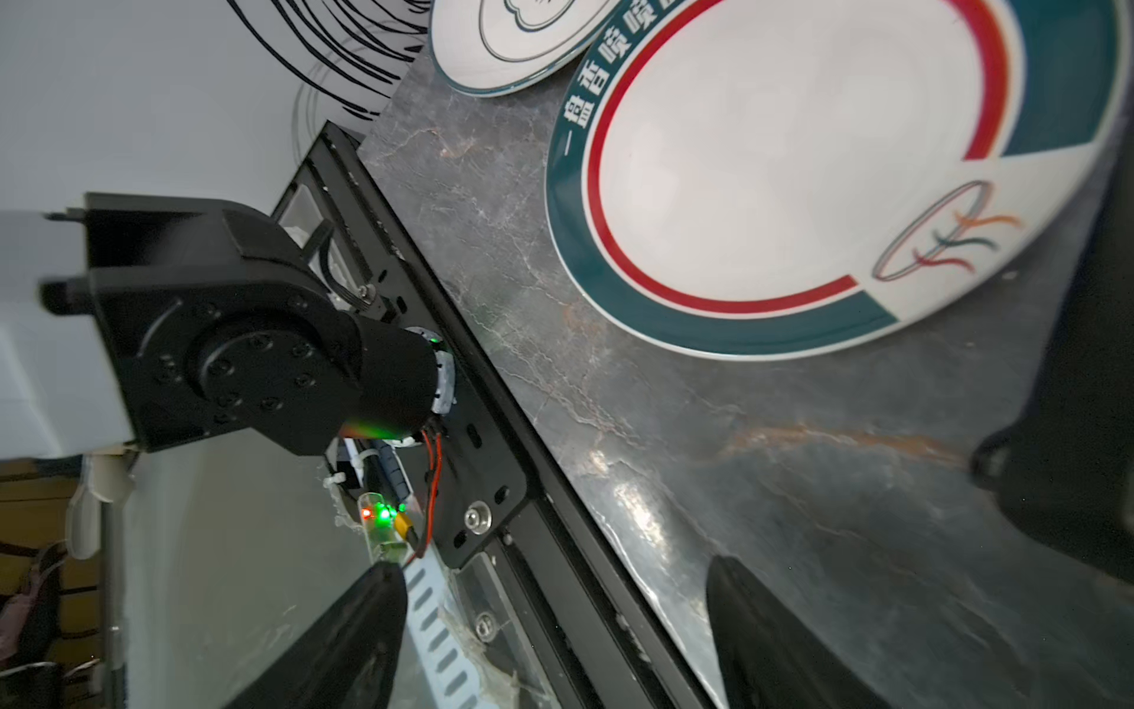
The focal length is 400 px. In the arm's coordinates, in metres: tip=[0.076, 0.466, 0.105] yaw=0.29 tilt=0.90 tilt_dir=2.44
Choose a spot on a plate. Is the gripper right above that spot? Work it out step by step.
Plate: at (809, 161)
Spot straight below the gripper: (683, 530)
Offset right in the picture: about 0.065 m
Offset up in the picture: about 0.141 m
Picture right, in the arm's axes = (cos(yaw), sin(yaw)) = (cos(0.29), sin(0.29)) = (0.958, 0.286)
Picture up, in the arm's axes = (-sin(yaw), cos(yaw)) = (-0.286, 0.958)
Move = offset right * picture right + offset up * picture up = 0.065 * (0.958, 0.286) + 0.141 * (-0.286, 0.958) = (0.022, 0.154) m
Target = tip + move = (0.076, 0.466) + (0.022, 0.154) = (0.098, 0.620) m
Distance to move = sqrt(0.022^2 + 0.154^2) = 0.156 m
Lined up (within 0.02 m)? 0.156 >= 0.02, so no
